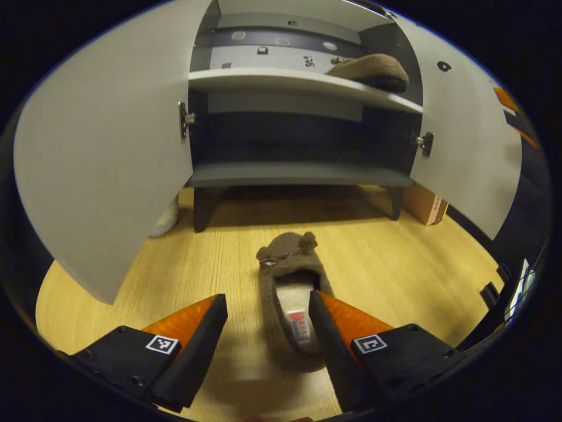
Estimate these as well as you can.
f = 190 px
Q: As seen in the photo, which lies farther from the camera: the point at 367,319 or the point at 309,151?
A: point at 309,151
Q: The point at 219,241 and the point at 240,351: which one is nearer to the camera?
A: point at 240,351
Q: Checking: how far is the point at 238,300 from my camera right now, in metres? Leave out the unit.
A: 0.225
